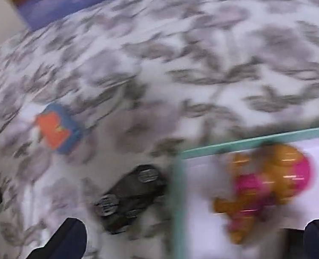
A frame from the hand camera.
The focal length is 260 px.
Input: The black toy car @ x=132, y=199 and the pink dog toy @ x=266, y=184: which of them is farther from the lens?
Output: the black toy car
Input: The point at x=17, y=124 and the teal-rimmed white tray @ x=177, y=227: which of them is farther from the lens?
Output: the point at x=17, y=124
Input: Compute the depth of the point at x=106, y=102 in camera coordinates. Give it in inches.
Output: 11.7 inches
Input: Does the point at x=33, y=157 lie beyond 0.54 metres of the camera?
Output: nope
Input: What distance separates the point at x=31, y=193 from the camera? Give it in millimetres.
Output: 289 millimetres
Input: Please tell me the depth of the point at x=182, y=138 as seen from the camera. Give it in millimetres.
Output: 241 millimetres
